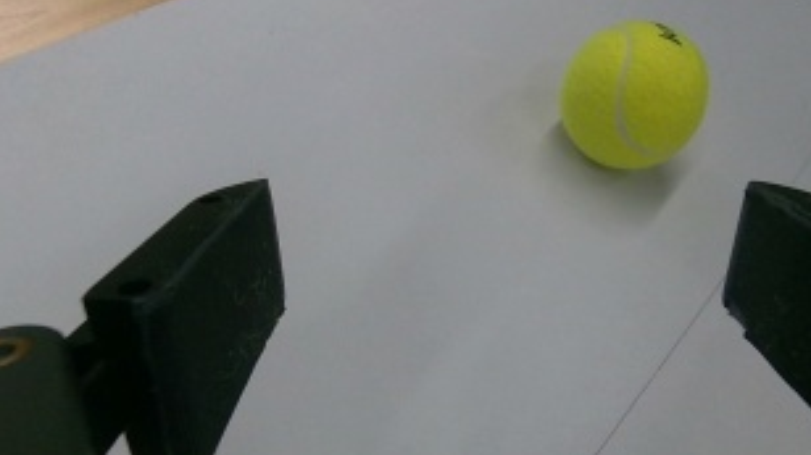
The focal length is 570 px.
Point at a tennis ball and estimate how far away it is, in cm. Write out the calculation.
Location: (638, 74)
Endpoints: (634, 22), (634, 167)
Span in the image = 167 - 22 = 145 px
True span ~ 6.2 cm
Depth = focal length * true span / span in the image = 570 * 6.2 / 145 = 24.4 cm
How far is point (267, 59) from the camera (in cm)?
28.7
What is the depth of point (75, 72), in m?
0.261
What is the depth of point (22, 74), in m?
0.255
